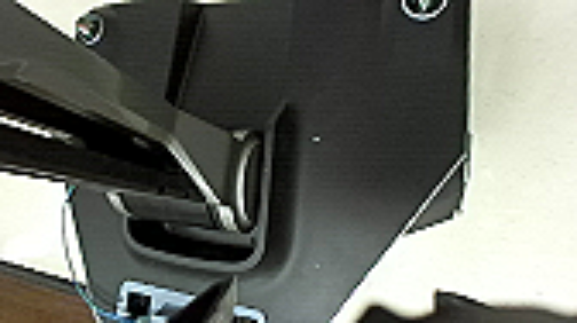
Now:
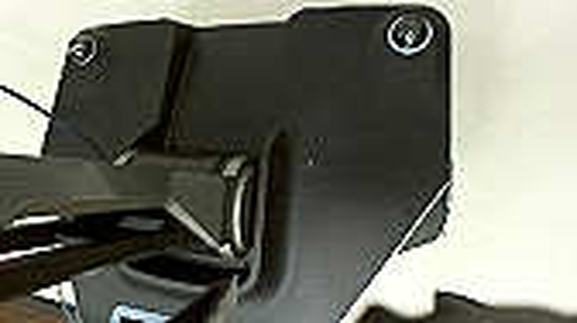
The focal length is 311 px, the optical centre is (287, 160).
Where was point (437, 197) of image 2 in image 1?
[454, 167]
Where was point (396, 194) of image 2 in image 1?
[409, 167]
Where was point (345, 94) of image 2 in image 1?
[354, 64]
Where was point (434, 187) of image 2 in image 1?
[450, 158]
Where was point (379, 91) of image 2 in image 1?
[391, 59]
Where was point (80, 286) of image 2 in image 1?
[90, 262]
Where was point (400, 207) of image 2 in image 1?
[412, 181]
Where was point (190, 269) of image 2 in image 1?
[197, 246]
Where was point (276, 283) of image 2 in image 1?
[283, 258]
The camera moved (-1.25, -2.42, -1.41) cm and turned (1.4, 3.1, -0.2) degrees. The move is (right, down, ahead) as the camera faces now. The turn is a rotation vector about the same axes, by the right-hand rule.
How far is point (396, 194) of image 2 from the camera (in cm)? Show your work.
In image 1: (409, 167)
Lens distortion: small
With the camera's turn undone = (409, 167) rotated by (-1.4, -3.1, 0.2) degrees = (390, 175)
Shift in y = 175 - 194 = -19 px
Pixels from centre = 175 - 160 = 15 px
Depth = (focal length * move down - pixels from centre * move ahead) / shift = (311 * (-2.42) - 15 * (-1.41)) / (-19) = (-752.62 - (-21.15)) / (-19) = -731.47 / (-19) = 38.5 cm
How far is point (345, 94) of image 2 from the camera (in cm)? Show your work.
In image 1: (354, 64)
Lens distortion: small
With the camera's turn undone = (354, 64) rotated by (-1.4, -3.1, 0.2) degrees = (336, 73)
Shift in y = 73 - 94 = -21 px
Pixels from centre = 73 - 160 = -87 px
Depth = (focal length * move down - pixels from centre * move ahead) / shift = (311 * (-2.42) - (-87) * (-1.41)) / (-21) = (-752.62 - 122.67) / (-21) = -875.29 / (-21) = 41.7 cm
